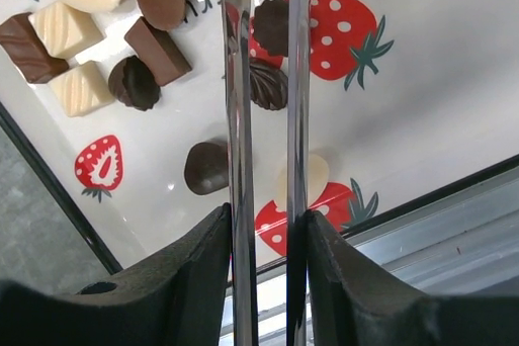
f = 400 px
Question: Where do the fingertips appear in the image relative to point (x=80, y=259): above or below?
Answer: above

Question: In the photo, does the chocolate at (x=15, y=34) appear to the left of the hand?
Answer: yes

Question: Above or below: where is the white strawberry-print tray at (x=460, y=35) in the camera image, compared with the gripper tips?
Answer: above

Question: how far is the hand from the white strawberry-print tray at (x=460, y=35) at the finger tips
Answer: ~15.6 cm

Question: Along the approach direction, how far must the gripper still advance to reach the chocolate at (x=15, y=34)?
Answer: ~10.7 cm

